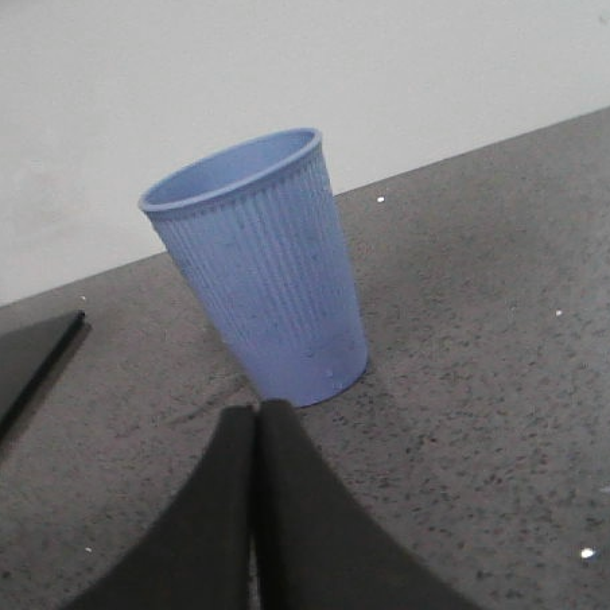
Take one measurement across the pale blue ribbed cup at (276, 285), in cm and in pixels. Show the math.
Real size ≈ 12.5 cm
Edge pixels: (222, 151), (322, 400)
Size in pixels = √((322 − 222)² + (400 − 151)²) = 268 px
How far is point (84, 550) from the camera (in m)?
0.260
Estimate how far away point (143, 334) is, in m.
0.442
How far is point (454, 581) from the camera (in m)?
0.187
